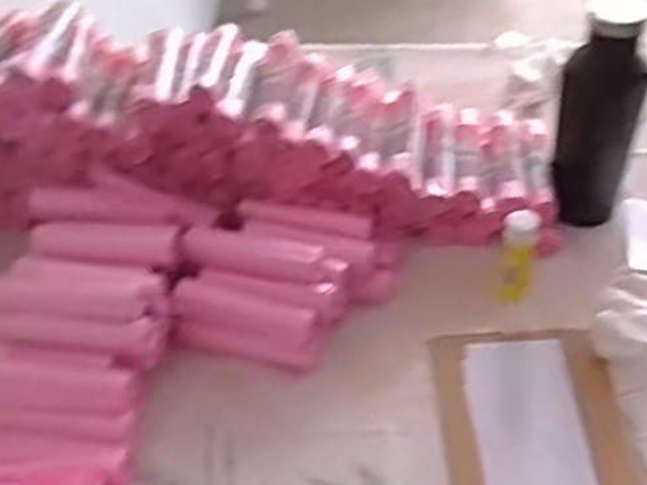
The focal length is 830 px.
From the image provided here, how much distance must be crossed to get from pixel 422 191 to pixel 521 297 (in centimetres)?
12.4

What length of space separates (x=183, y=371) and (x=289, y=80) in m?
0.270

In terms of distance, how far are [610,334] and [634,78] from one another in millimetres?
208

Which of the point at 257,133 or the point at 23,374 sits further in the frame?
the point at 257,133

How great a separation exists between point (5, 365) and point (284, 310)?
20.9cm

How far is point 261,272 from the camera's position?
26.23 inches

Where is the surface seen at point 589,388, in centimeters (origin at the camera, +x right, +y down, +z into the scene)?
(20.5, 11.3, 63.5)

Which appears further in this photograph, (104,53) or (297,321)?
(104,53)

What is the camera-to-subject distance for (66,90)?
677 millimetres

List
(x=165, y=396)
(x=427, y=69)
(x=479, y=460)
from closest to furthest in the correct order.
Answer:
1. (x=479, y=460)
2. (x=165, y=396)
3. (x=427, y=69)

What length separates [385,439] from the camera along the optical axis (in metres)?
0.620

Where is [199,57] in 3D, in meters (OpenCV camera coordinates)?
(-0.110, -0.164, 0.740)

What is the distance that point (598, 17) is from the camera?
0.640 meters

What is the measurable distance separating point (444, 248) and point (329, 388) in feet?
0.588

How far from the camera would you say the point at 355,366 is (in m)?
0.665

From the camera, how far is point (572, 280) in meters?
0.712

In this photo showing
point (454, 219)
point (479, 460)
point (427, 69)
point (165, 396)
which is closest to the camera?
point (479, 460)

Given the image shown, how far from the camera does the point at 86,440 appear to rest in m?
0.594

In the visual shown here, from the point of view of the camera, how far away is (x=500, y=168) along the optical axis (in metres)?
0.734

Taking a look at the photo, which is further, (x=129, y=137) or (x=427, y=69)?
(x=427, y=69)

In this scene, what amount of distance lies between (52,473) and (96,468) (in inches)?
1.21

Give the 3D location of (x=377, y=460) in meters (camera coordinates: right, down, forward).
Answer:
(0.039, 0.160, 0.608)

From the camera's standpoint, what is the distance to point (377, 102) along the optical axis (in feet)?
2.537
